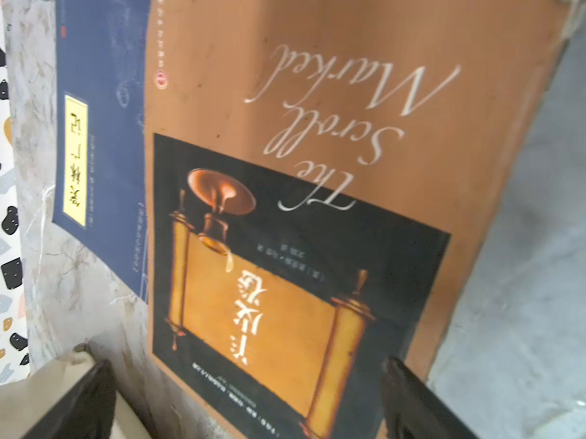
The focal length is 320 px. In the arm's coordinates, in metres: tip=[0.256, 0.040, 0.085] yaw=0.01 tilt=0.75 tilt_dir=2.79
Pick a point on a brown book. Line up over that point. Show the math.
Brown book: pixel (293, 205)
Where the gripper would land: (331, 304)
Offset right in the image ≈ -0.018 m
Offset up in the image ≈ 0.036 m
Image right, in the arm's axes = (cos(yaw), sin(yaw)) = (cos(0.01), sin(0.01)) = (1.000, 0.010)
Image up, in the arm's axes = (-sin(yaw), cos(yaw)) = (-0.010, 1.000)
Move = offset right × image right + offset up × image up = -0.018 × (1.000, 0.010) + 0.036 × (-0.010, 1.000) = (-0.018, 0.036) m
Goal = tip + move = (0.256, 0.040) + (-0.018, 0.036) = (0.238, 0.076) m
Distance to move = √((-0.018)² + 0.036²) = 0.040 m
Already lined up (within 0.02 m)? 0.040 ≥ 0.02, so no
